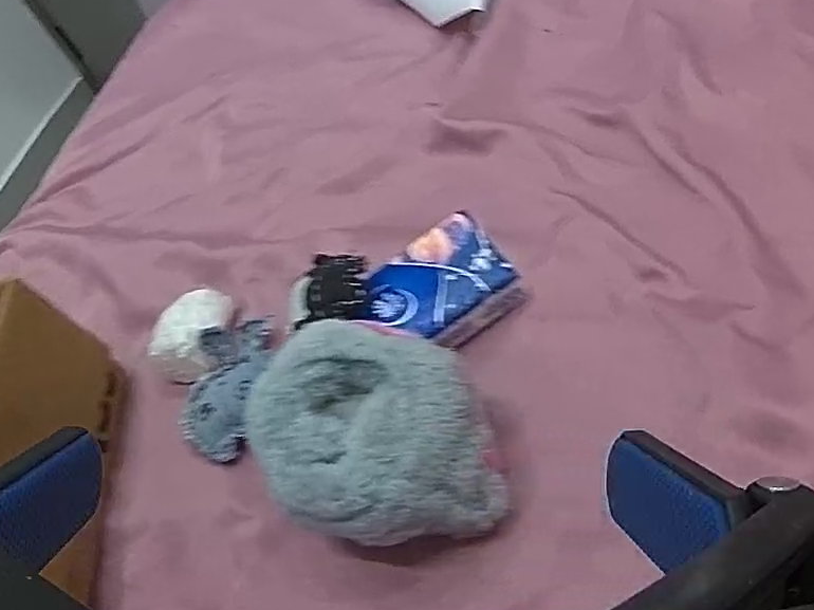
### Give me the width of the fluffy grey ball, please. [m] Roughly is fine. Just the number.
0.09

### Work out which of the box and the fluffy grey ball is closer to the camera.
fluffy grey ball

